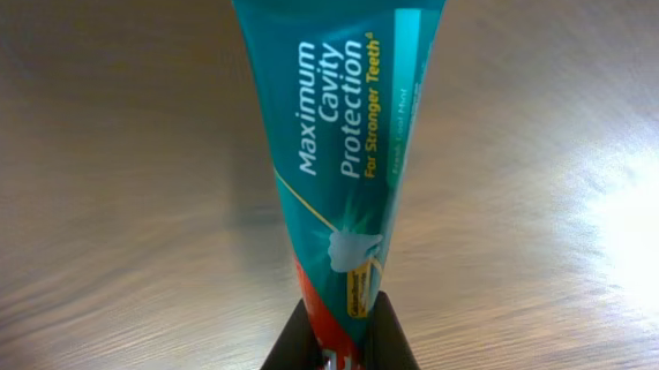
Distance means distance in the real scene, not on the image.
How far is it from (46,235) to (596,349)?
243 mm

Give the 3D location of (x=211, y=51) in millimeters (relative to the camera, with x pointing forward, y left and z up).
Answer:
(125, 40, 45)

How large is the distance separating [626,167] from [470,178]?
0.145ft

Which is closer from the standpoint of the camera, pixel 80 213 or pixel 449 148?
pixel 449 148

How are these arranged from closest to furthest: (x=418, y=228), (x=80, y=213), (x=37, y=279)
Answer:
(x=418, y=228), (x=80, y=213), (x=37, y=279)

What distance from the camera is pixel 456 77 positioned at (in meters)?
0.112

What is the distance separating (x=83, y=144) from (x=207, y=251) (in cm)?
6.7

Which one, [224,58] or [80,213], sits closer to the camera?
[224,58]

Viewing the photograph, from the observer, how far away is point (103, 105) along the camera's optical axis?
143 millimetres

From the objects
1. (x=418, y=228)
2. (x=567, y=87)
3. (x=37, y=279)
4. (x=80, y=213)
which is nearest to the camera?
(x=567, y=87)

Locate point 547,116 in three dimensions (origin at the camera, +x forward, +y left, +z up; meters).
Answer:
(0.111, -0.065, 0.020)

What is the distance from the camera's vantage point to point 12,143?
0.527ft

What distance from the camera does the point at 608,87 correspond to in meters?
0.104

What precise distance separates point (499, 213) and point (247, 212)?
9.2cm

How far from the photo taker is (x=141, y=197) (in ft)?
0.515

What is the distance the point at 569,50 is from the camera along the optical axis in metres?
0.103

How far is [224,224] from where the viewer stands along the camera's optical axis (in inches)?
6.02

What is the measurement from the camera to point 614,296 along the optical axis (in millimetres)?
130

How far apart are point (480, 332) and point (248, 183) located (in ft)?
0.352

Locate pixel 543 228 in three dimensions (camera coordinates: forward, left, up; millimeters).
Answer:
(125, -71, -15)

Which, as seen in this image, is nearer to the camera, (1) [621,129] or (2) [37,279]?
(1) [621,129]

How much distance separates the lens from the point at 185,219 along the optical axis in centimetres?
15.6

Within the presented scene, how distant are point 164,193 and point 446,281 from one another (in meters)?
0.117
